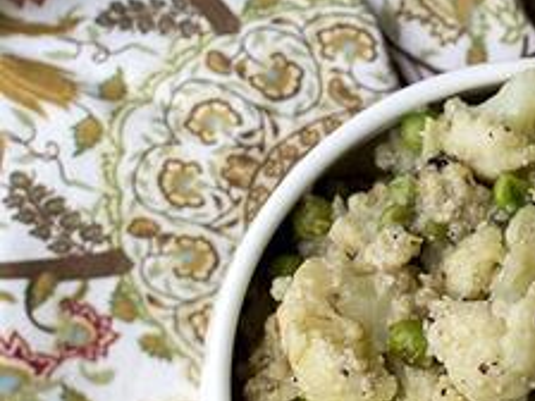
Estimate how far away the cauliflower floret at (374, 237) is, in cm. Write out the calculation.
Edge pixels: (327, 241), (421, 241)
Physical span ≈ 2.3 cm
Span in pixels = 421 - 327 = 94 px
Focal length ≈ 2860 px
Distance = focal length · physical span / span in pixels = 2860 · 2.3 / 94 = 70.0 cm
